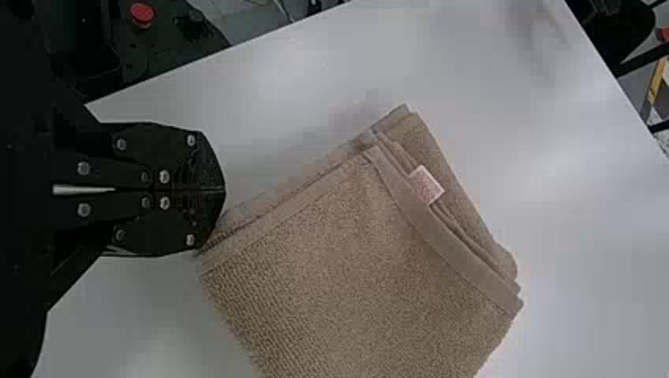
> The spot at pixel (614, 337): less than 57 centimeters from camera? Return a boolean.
true
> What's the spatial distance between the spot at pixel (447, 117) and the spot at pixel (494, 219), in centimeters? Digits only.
11.6
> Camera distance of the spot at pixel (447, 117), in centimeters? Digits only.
35.9
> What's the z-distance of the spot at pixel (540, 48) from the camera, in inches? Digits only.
20.6
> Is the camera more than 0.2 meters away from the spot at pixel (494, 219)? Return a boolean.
true
